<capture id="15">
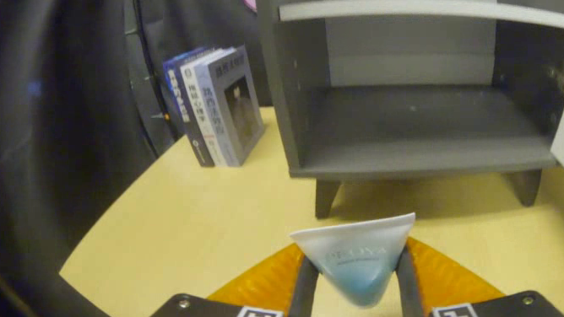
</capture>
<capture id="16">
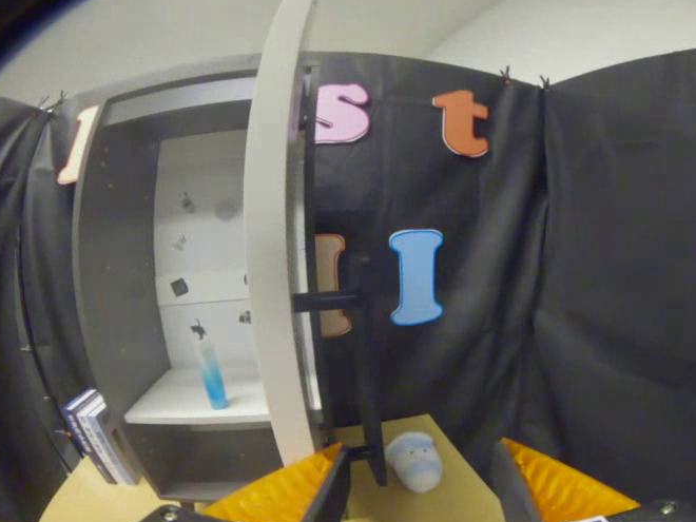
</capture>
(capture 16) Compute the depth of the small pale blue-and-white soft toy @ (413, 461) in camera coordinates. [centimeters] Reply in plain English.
Approximately 61.8 centimeters.

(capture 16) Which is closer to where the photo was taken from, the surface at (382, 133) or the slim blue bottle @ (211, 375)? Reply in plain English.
The slim blue bottle @ (211, 375) is closest.

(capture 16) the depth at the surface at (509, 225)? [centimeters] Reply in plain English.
About 97.7 centimeters.

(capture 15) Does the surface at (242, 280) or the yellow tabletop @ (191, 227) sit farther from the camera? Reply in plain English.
The yellow tabletop @ (191, 227), I'd say.

